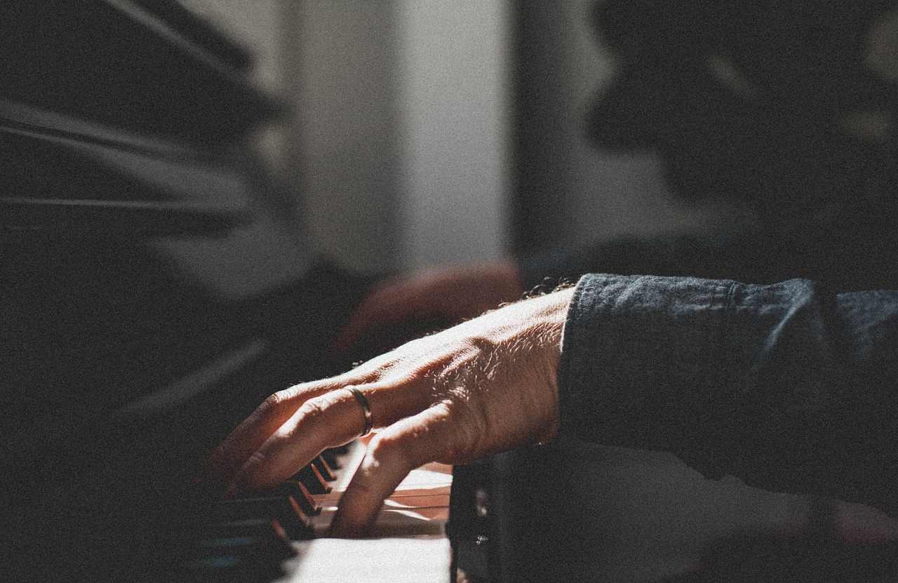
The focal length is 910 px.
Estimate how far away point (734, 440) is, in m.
0.459
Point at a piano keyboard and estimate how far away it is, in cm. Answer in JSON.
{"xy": [304, 525], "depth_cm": 39.5}
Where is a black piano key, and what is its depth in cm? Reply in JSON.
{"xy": [262, 511], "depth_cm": 38.5}
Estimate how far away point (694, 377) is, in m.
0.459
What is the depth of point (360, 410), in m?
0.424
